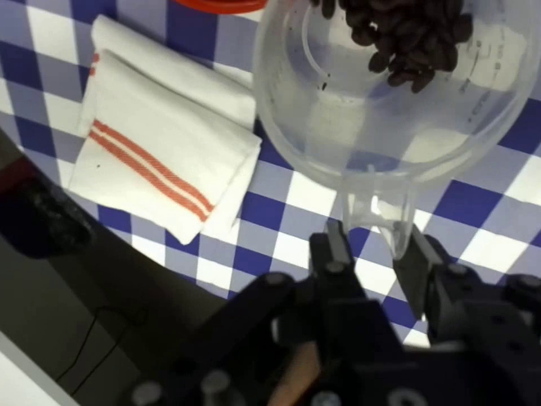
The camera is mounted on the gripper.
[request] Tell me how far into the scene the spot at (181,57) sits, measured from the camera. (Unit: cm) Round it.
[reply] 33 cm
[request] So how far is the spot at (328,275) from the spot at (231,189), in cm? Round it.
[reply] 27 cm
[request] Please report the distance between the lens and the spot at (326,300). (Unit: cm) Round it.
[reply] 11 cm
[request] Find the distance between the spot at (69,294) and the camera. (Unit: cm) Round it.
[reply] 191 cm
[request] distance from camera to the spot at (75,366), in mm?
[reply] 1818 mm
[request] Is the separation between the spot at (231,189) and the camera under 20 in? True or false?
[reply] True
